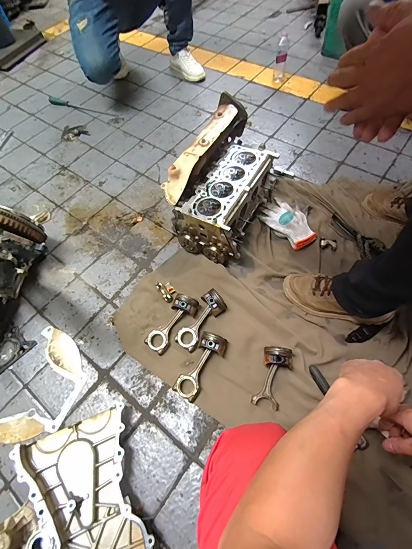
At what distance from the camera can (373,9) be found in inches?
13.57

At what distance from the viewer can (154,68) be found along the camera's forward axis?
1.344 metres

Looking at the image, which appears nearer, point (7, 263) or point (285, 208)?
point (7, 263)

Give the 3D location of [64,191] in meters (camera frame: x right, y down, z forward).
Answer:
(-0.529, -0.311, 1.046)

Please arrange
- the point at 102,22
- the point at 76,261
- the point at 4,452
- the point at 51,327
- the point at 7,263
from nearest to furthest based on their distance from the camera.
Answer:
the point at 7,263 < the point at 4,452 < the point at 51,327 < the point at 76,261 < the point at 102,22

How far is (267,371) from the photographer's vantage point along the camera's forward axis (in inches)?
27.86

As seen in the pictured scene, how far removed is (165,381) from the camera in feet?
2.371

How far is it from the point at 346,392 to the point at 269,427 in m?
0.120

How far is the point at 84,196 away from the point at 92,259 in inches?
10.96

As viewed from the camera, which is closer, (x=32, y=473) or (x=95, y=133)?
(x=32, y=473)

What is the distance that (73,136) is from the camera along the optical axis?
117.3 centimetres

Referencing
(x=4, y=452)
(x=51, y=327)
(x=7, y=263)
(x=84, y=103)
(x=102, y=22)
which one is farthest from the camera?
(x=84, y=103)

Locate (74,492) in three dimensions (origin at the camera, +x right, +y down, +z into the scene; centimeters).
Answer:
(-26.9, 44.7, 57.4)

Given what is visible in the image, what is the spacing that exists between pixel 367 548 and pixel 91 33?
1.616 m

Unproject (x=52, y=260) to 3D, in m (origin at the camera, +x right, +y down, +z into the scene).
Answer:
(-0.499, -0.046, 0.910)

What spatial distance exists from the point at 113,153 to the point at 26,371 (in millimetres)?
848

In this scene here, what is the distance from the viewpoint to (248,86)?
1251 mm

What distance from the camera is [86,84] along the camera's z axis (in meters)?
1.313

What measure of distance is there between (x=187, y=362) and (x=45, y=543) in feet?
1.403

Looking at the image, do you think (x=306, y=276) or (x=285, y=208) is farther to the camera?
(x=285, y=208)

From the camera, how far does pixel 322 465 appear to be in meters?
0.313

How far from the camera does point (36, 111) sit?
48.92 inches

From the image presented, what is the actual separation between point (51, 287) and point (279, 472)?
81.0 cm
